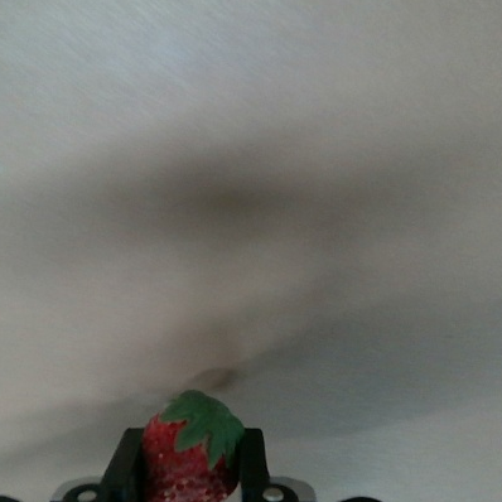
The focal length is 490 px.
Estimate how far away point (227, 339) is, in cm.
15.6
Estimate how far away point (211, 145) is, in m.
0.14
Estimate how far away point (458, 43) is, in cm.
12.5
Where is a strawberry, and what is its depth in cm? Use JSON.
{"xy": [191, 440], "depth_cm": 13.6}
